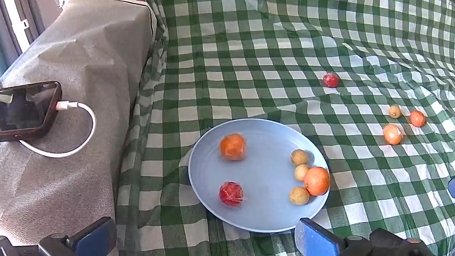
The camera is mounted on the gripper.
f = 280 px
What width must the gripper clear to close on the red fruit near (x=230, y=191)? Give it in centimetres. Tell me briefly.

Looks like 3.0cm.

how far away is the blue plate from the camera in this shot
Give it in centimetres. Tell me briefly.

About 38.5cm from the camera.

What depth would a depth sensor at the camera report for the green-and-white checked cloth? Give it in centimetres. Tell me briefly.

60.7cm, roughly.

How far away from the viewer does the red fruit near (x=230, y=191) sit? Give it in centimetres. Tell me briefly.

Roughly 34.1cm from the viewpoint.

